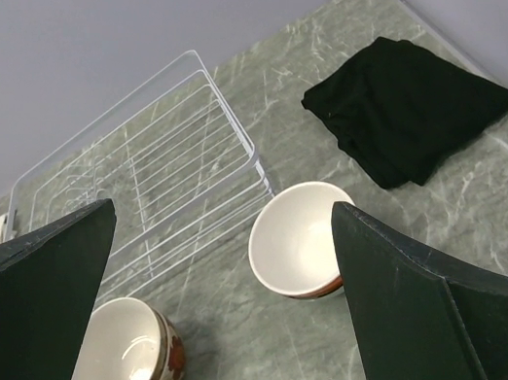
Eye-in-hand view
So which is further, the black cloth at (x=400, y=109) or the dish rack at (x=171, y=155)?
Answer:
dish rack
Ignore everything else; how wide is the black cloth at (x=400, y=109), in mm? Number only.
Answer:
164
